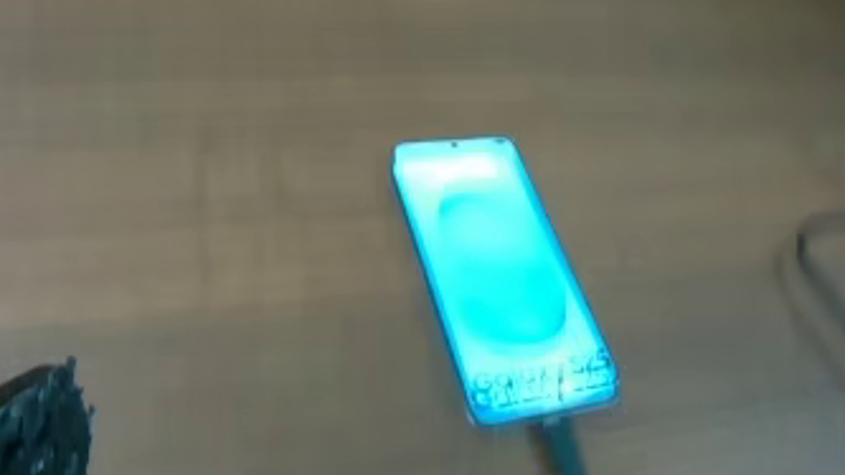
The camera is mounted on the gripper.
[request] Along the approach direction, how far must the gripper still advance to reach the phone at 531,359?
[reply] About 0.199 m, forward only.
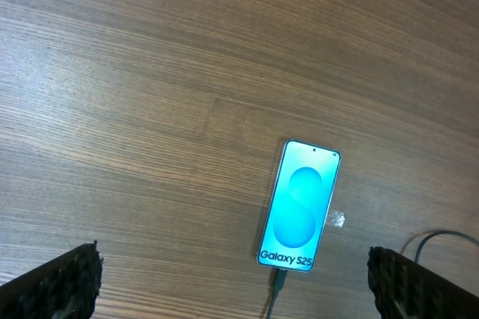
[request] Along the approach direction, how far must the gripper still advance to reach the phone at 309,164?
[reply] About 0.222 m, forward only.
